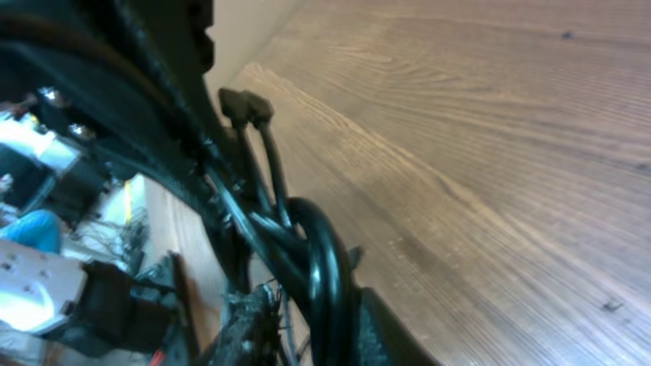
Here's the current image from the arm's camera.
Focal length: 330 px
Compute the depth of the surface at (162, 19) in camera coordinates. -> 9.5 centimetres from the camera.
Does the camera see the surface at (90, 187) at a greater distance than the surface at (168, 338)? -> Yes.
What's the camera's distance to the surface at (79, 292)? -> Close to 34.4 centimetres.
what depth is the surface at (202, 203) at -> 10.2 centimetres, roughly.
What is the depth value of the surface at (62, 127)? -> I'd estimate 11.6 centimetres.
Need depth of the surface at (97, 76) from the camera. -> Estimated at 8.5 centimetres.
